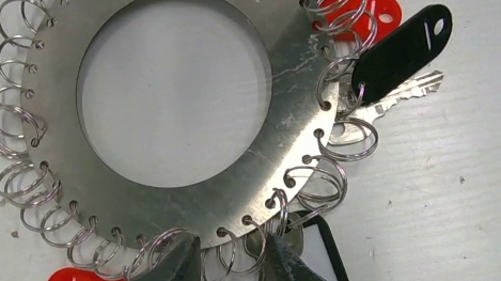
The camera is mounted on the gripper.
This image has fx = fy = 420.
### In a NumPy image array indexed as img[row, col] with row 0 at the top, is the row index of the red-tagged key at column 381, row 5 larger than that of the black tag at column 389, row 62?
no

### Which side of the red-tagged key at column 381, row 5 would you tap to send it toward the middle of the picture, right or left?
right

